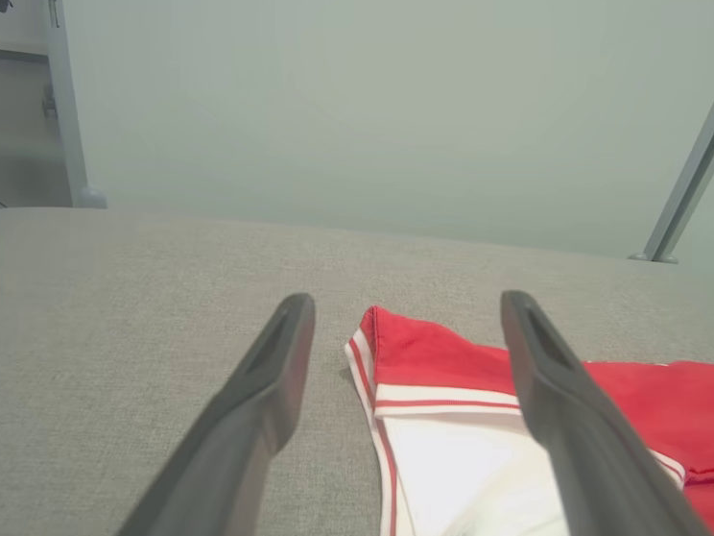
- Which sits in front relative to the camera, the spot at pixel (225, 261) or the spot at pixel (59, 426)?
- The spot at pixel (59, 426).
- Answer this for the image: the spot at pixel (552, 532) closer to the camera than the spot at pixel (635, 278)?
- Yes.
- Say whether the spot at pixel (268, 420) sits closer to the lens than the spot at pixel (467, 409) does.
- Yes.
- Could you estimate how far the spot at pixel (559, 226) is from the camera?
- 81.4 cm.
